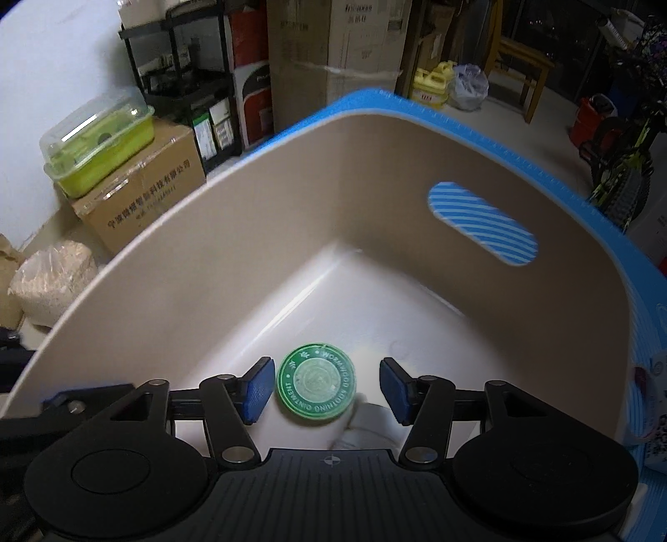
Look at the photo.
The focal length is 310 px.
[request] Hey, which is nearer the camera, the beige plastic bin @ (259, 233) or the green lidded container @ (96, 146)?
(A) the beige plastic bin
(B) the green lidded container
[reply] A
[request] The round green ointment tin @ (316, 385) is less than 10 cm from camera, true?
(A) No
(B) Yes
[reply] A
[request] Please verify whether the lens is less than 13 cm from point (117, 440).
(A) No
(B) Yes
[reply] B
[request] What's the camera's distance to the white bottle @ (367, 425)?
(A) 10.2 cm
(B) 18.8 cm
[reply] B
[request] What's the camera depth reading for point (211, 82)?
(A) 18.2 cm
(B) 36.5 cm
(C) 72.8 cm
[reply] C
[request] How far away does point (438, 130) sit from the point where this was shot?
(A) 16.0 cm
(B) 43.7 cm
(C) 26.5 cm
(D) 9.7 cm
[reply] A
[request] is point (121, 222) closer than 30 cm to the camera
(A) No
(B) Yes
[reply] A
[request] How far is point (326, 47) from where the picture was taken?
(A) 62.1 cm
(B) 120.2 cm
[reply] A
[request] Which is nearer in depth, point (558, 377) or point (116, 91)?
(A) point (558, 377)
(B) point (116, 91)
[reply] A
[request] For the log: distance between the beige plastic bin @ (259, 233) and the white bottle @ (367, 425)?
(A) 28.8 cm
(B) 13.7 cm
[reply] B
